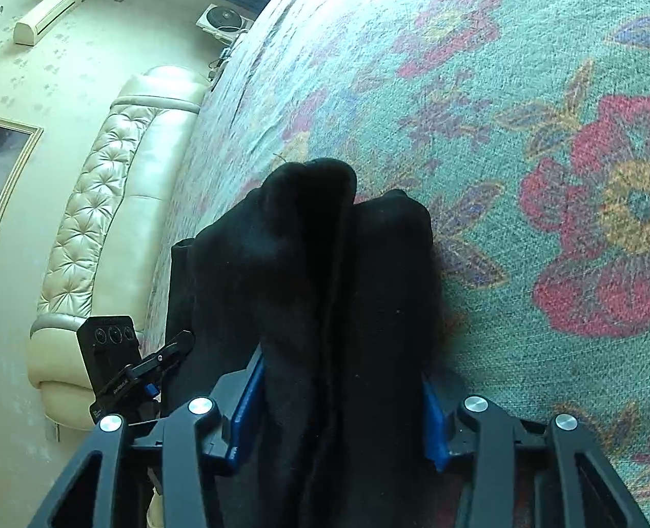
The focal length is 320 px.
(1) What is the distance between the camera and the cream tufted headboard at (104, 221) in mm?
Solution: 1246 millimeters
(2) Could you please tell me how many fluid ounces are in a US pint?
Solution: 16 fluid ounces
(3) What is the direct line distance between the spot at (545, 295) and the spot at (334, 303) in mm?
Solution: 63 millimeters
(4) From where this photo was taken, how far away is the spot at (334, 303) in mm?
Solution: 96 millimeters
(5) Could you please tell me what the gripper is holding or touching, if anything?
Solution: The gripper's jaws are at either side of a folded black cloth item.
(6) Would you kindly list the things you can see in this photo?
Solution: I can see a folded black cloth item, a floral bedspread, a cream tufted headboard, part of a picture frame, and dark gripper parts with blue pads.
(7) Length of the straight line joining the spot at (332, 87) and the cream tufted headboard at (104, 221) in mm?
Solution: 1492 millimeters
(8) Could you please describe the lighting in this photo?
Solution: Fairly bright, with little detail in the black fabric
